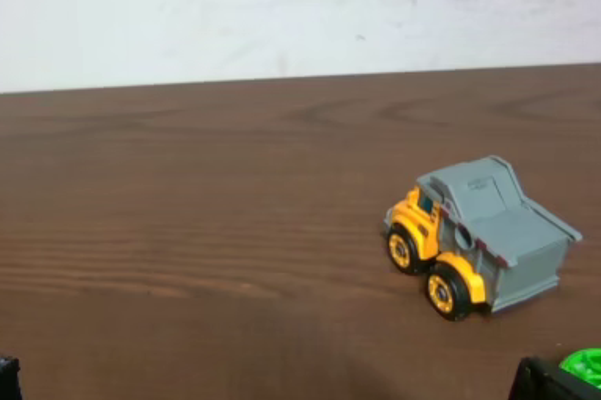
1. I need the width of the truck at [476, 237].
Roughly 8.7 centimeters.
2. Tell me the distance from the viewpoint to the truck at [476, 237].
Roughly 26.6 centimeters.
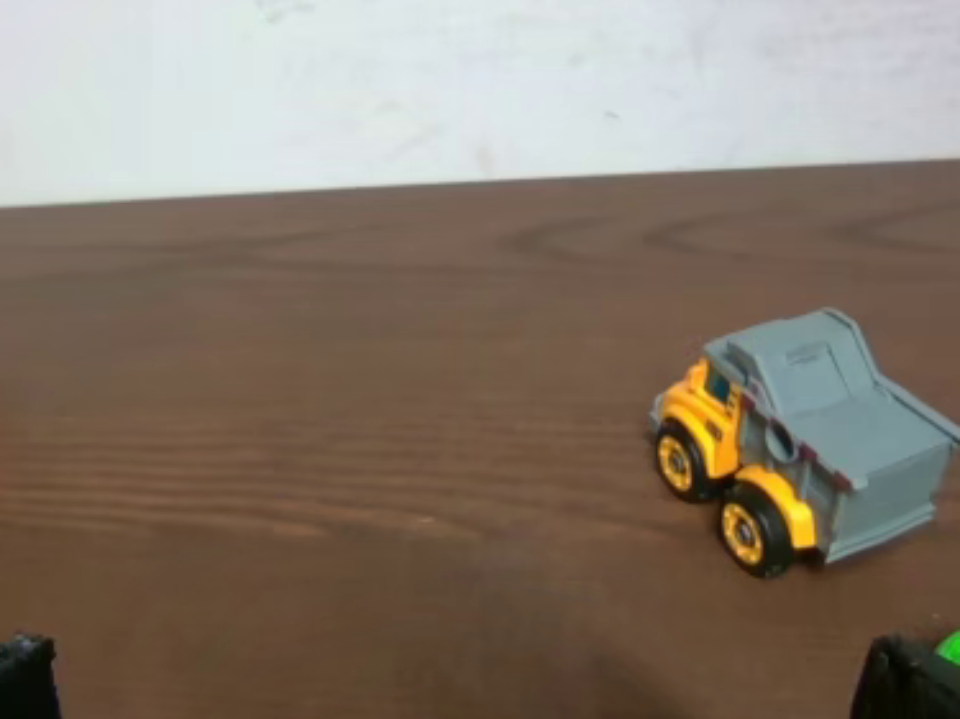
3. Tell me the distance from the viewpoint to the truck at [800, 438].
Roughly 26.5 centimeters.
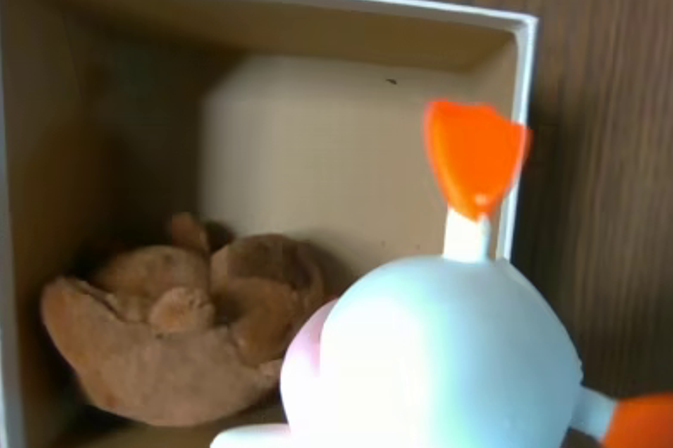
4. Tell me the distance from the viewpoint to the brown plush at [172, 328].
Roughly 21.5 centimeters.
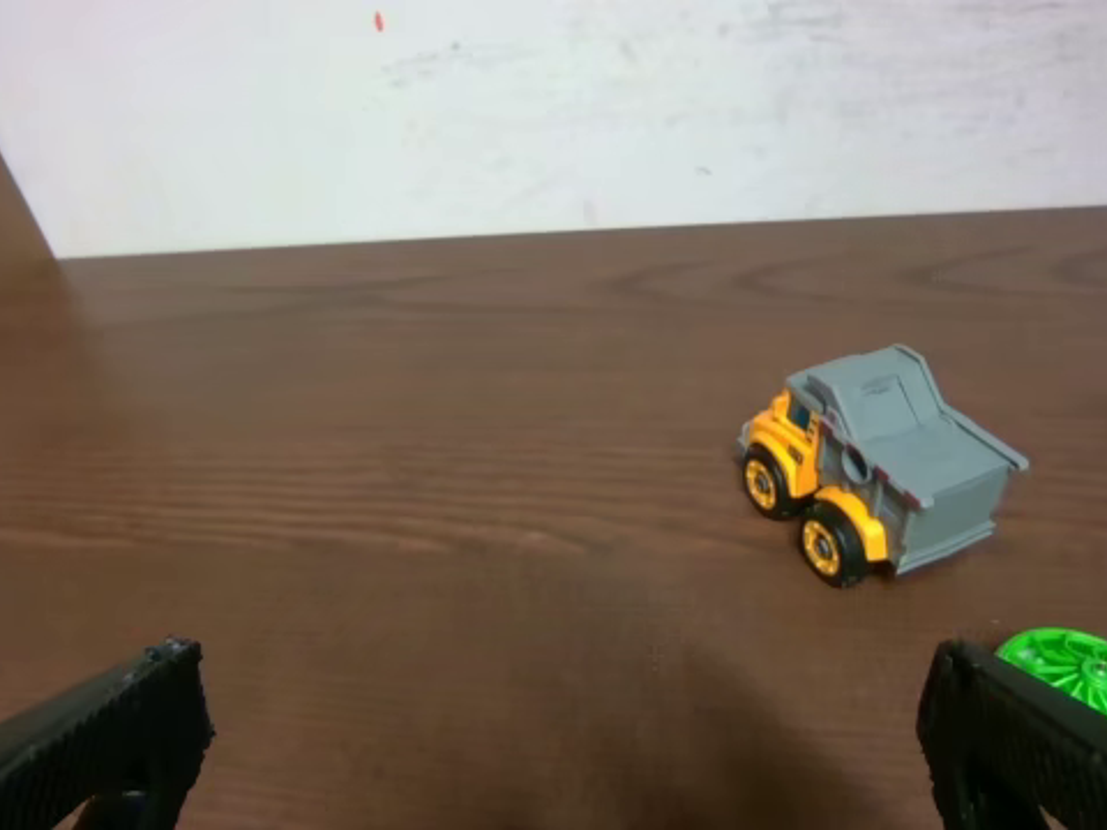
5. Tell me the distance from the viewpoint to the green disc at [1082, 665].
Roughly 23.3 centimeters.
